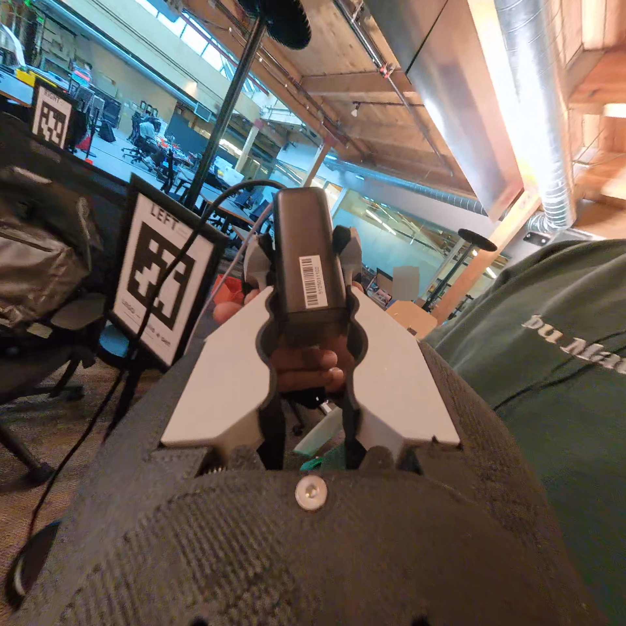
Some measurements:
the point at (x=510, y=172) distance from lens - 298 centimeters
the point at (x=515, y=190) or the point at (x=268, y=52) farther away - the point at (x=268, y=52)
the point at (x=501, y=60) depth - 192 centimeters
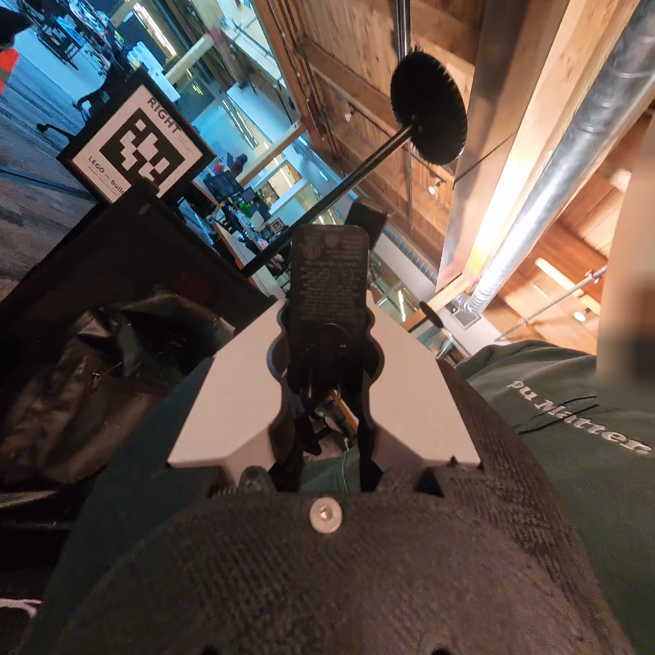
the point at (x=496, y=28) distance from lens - 117 centimeters
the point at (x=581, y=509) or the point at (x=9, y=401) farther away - the point at (x=9, y=401)
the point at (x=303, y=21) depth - 441 centimeters
